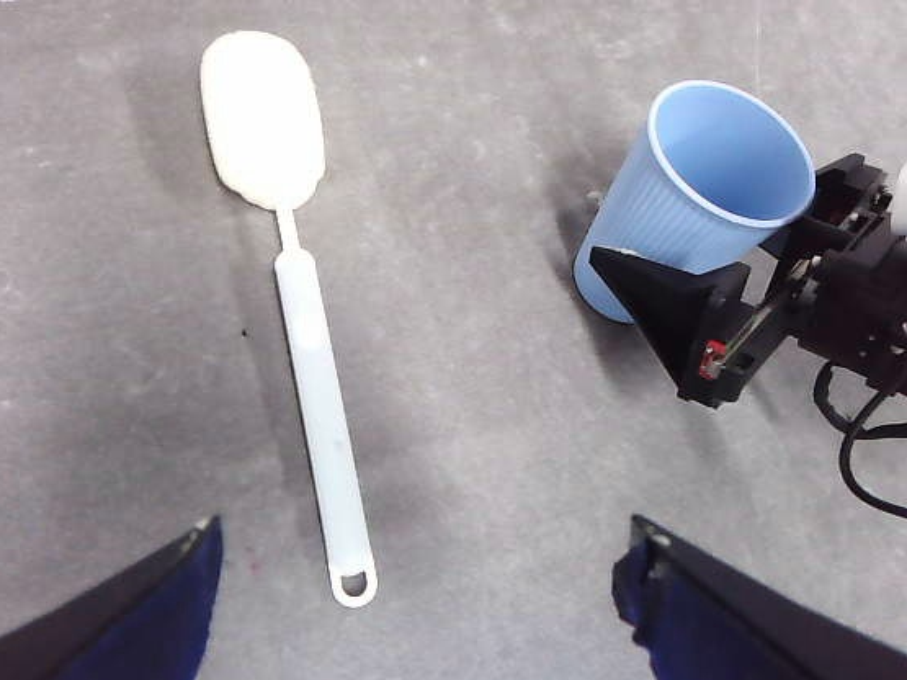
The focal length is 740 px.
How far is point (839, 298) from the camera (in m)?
0.299
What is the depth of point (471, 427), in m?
0.363
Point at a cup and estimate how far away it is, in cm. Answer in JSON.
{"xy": [714, 172], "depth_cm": 38.1}
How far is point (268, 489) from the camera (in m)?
0.324
